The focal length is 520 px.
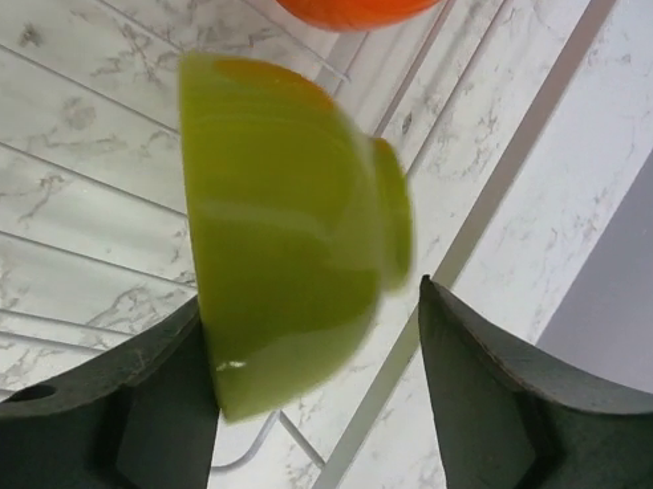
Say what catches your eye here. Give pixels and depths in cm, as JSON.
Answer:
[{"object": "blurred lime green bowl", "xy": [287, 232], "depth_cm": 12.1}]

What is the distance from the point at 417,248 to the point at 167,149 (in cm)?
18.1

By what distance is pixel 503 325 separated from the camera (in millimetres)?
445

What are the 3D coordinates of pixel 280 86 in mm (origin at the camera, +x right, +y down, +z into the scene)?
(-12, -42, 135)

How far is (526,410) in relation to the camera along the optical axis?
0.222 ft

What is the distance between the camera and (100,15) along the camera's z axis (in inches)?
7.75

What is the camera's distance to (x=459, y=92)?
30.9 cm

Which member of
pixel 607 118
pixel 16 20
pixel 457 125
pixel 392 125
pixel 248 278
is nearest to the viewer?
pixel 248 278

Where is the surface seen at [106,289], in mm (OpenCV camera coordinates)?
(-103, 21, 245)

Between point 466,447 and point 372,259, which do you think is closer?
point 466,447

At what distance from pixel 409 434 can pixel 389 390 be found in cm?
26.2

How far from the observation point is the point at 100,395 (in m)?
0.072

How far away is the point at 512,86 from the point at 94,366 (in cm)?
31.9

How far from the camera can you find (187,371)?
4.00 inches

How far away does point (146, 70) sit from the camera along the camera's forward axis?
0.702 ft

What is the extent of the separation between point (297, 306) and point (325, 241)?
0.017m

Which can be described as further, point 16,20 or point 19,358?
point 19,358

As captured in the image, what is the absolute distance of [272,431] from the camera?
34.5 centimetres
